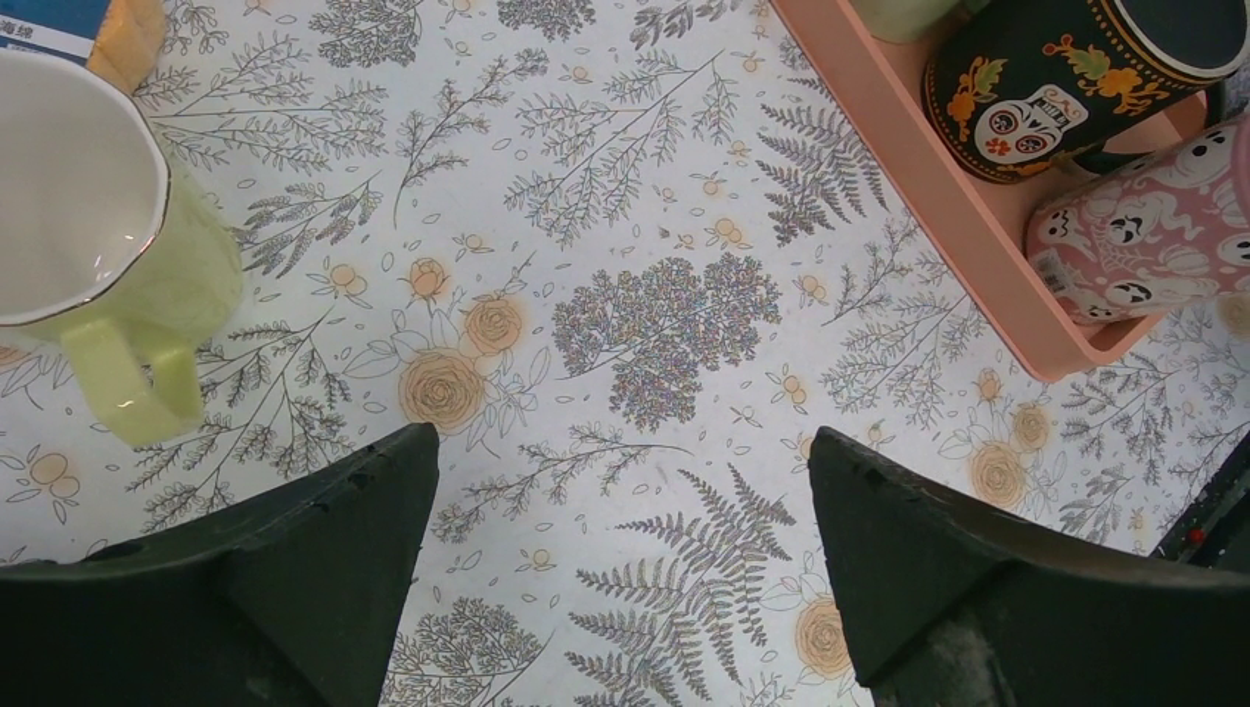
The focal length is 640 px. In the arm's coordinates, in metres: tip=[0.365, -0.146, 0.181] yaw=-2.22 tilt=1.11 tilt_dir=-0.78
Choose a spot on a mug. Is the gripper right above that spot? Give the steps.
Mug: pixel (106, 302)
Spot straight below the gripper: (533, 472)
Error right in the image ≈ -0.138 m
Error up in the image ≈ 0.042 m
Image right, in the arm's axes = (cos(yaw), sin(yaw)) = (cos(-2.22), sin(-2.22)) = (-0.605, -0.797)
Image up, in the arm's axes = (-sin(yaw), cos(yaw)) = (0.797, -0.605)
Move = error right × image right + error up × image up = -0.138 × (-0.605, -0.797) + 0.042 × (0.797, -0.605) = (0.117, 0.085) m
Target = tip + move = (0.365, -0.146) + (0.117, 0.085) = (0.482, -0.061) m
Length of the move = √(0.117² + 0.085²) = 0.145 m
Lined up (within 0.02 m)? 0.145 ≥ 0.02, so no
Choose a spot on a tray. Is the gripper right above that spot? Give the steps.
Tray: pixel (970, 212)
Spot straight below the gripper: (533, 472)
Error right in the image ≈ 0.245 m
Error up in the image ≈ 0.151 m
Image right, in the arm's axes = (cos(yaw), sin(yaw)) = (cos(-2.22), sin(-2.22)) = (-0.605, -0.797)
Image up, in the arm's axes = (-sin(yaw), cos(yaw)) = (0.797, -0.605)
Move = error right × image right + error up × image up = 0.245 × (-0.605, -0.797) + 0.151 × (0.797, -0.605) = (-0.028, -0.287) m
Target = tip + move = (0.365, -0.146) + (-0.028, -0.287) = (0.337, -0.433) m
Length of the move = √((-0.028)² + (-0.287)²) = 0.288 m
Lined up (within 0.02 m)? 0.288 ≥ 0.02, so no
